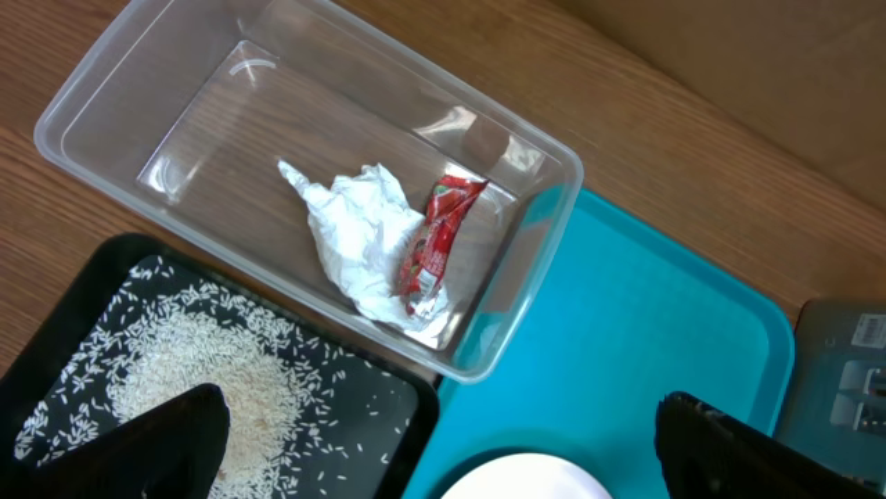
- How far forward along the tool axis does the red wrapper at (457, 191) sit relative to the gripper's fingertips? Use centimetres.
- About 30.4 centimetres, forward only.
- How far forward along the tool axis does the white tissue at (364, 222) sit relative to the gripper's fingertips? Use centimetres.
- About 24.9 centimetres, forward only.
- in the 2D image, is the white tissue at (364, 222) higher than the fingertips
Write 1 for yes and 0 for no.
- 1.
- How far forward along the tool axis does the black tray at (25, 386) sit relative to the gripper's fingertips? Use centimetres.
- About 16.8 centimetres, forward only.
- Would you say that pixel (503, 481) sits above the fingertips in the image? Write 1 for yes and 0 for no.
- 0.
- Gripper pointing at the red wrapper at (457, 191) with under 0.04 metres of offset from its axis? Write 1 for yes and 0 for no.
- 0
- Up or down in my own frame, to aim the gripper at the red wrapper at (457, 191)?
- It's down.
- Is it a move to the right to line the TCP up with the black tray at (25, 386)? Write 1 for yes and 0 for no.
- 0
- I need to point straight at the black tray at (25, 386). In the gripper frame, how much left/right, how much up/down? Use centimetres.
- Shift 29.5 centimetres left and 15.1 centimetres down.
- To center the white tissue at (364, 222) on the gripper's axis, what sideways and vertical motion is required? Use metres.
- It's 0.062 metres left and 0.060 metres down.
